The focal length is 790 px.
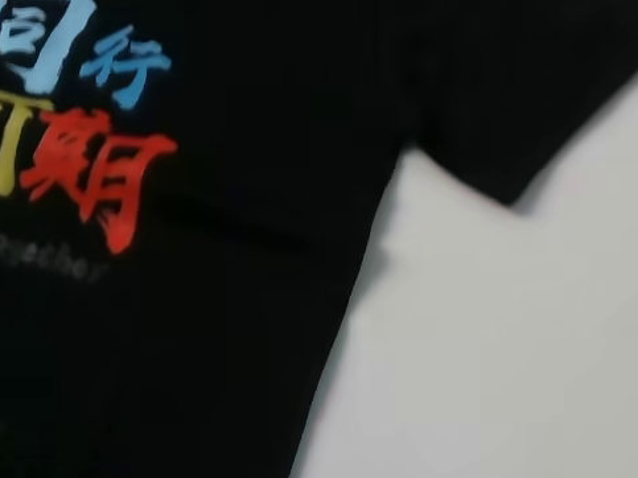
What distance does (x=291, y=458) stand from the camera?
0.353m

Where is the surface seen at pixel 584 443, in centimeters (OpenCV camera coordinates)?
(11.8, 9.1, 36.0)

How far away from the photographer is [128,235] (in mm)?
387

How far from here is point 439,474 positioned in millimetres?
354

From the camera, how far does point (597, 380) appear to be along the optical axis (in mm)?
369

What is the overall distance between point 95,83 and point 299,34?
0.111 metres

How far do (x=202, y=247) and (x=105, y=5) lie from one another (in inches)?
5.94

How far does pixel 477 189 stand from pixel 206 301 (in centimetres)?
14.5

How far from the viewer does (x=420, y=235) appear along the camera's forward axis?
0.392 metres

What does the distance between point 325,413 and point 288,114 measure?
0.504ft

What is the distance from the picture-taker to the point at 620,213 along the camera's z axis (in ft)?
1.303

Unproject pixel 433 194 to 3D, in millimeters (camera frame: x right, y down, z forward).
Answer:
(58, -22, 400)

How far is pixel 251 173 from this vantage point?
40.0 cm

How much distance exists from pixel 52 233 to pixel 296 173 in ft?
0.404

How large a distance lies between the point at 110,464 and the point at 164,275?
89mm

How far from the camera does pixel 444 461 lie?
356 millimetres

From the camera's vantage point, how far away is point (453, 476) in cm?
35.4

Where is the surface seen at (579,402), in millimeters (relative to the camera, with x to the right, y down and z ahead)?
(118, 74, 366)
